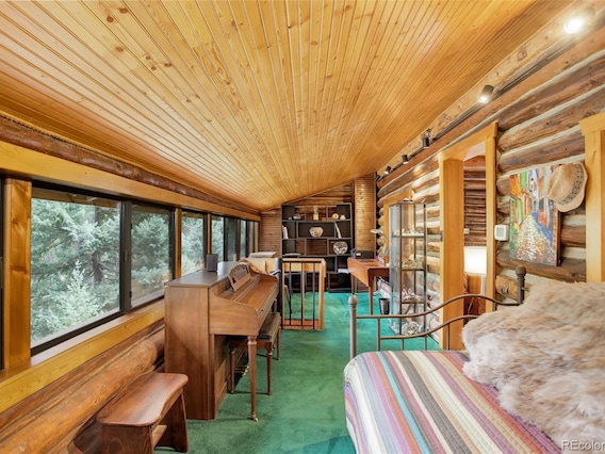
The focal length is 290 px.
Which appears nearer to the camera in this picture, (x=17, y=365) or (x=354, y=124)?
(x=17, y=365)

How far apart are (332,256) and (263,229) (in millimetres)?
2126

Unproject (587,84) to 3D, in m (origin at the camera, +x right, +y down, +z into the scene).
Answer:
(1.64, -0.82, 1.72)

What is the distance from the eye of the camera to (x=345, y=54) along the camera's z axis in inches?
66.4

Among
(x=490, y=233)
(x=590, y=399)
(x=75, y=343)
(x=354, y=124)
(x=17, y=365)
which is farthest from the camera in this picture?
(x=354, y=124)

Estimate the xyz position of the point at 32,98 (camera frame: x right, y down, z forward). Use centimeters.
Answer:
(-115, -55, 116)

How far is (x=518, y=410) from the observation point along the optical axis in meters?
1.15

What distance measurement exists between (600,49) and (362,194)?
18.4 ft

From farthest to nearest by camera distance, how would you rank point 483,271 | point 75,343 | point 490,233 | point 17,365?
point 483,271
point 490,233
point 75,343
point 17,365

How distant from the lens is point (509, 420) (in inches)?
44.9

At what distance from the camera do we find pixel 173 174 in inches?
111

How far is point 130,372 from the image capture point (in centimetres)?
199

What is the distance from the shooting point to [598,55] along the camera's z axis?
168cm

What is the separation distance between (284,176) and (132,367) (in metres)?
3.20

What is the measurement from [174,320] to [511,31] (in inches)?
129

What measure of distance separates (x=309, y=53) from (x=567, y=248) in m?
2.03

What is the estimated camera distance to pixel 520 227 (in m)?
2.25

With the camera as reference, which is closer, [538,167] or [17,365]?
[17,365]

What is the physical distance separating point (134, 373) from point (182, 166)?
174 cm

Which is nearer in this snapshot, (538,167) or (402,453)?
(402,453)

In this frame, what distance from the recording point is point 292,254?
695 cm

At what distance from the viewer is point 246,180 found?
12.7 feet

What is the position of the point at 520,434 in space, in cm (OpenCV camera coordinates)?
(78, 74, 106)
